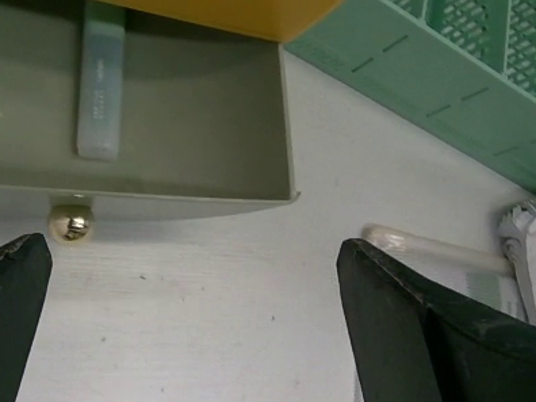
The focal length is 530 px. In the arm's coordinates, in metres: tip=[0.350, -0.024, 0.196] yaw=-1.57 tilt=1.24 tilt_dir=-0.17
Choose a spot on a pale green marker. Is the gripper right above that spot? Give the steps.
Pale green marker: pixel (100, 83)
Where the gripper would land: (65, 306)
Gap right in the image ≈ 0.001 m
Gap up in the image ≈ 0.122 m
Image right, in the arm's axes = (cos(yaw), sin(yaw)) = (cos(-1.57), sin(-1.57)) = (0.001, -1.000)
Image up, in the arm's axes = (-sin(yaw), cos(yaw)) = (1.000, 0.001)
Move = gap right × image right + gap up × image up = 0.001 × (0.001, -1.000) + 0.122 × (1.000, 0.001) = (0.122, -0.001) m
New position = tip + move = (0.350, -0.024) + (0.122, -0.001) = (0.472, -0.025) m
Length of the move = √(0.122² + (-0.001)²) = 0.122 m
Lined up (within 0.02 m)? 0.122 ≥ 0.02, so no
